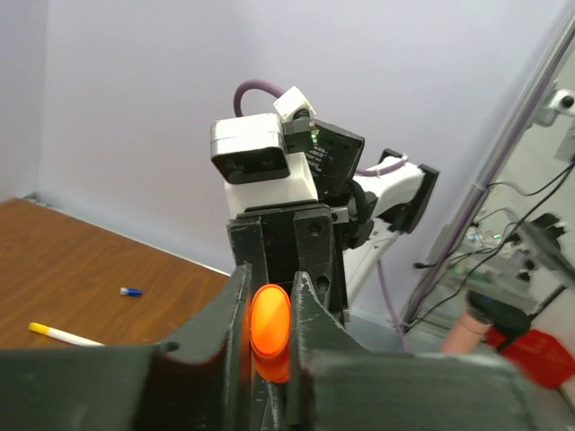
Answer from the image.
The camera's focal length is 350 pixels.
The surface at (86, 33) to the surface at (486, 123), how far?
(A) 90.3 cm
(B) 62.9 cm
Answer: A
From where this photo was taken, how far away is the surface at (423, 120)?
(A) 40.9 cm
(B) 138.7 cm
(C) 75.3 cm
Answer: C
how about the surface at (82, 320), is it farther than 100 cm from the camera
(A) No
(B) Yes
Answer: A
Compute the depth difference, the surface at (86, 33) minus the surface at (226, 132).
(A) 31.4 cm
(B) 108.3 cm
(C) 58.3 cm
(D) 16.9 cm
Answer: C
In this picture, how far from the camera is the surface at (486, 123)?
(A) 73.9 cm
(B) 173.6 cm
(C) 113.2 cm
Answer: A
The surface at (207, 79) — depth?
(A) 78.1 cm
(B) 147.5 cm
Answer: A
